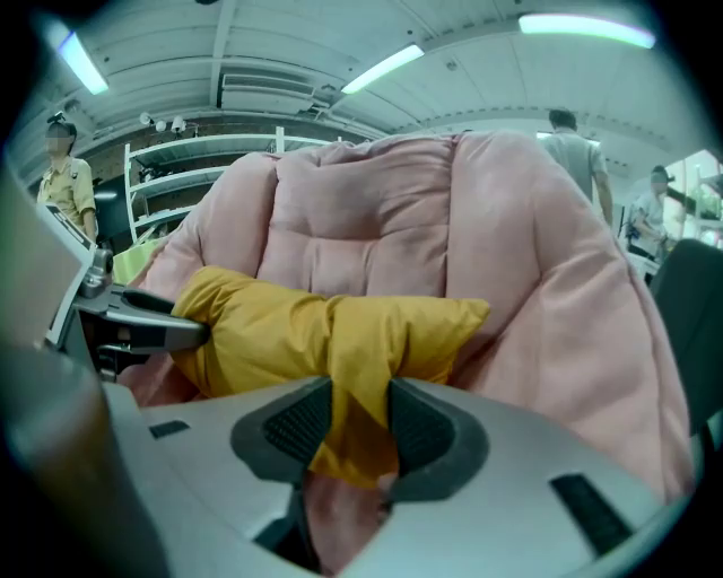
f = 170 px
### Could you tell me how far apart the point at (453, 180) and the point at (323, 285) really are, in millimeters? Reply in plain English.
A straight line from the point at (453, 180) to the point at (323, 285) would be 275 mm long.

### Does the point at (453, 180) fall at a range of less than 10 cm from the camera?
No

